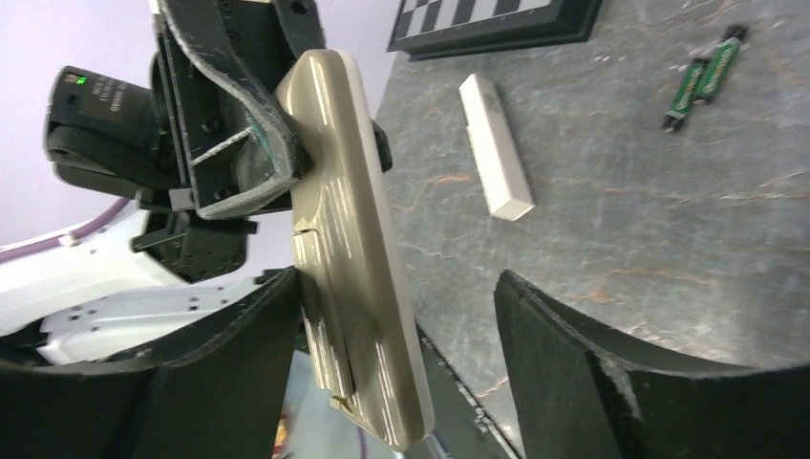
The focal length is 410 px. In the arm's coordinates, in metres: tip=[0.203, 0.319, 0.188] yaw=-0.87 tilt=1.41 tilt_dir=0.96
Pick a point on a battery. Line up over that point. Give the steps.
Battery: pixel (682, 104)
Spot straight below the gripper: (398, 277)
Error right in the picture: about 0.045 m
Error up in the picture: about 0.120 m
Picture right, in the arm's axes = (cos(yaw), sin(yaw)) = (cos(-0.87), sin(-0.87)) = (0.645, -0.764)
Picture up, in the arm's axes = (-sin(yaw), cos(yaw)) = (0.764, 0.645)
Move = error right * picture right + error up * picture up = 0.045 * (0.645, -0.764) + 0.120 * (0.764, 0.645) = (0.121, 0.043) m
Target = tip + move = (0.203, 0.319) + (0.121, 0.043) = (0.324, 0.362) m
Length of the move = sqrt(0.121^2 + 0.043^2) = 0.128 m
Lined up to begin with (within 0.02 m)? 0.128 >= 0.02, so no
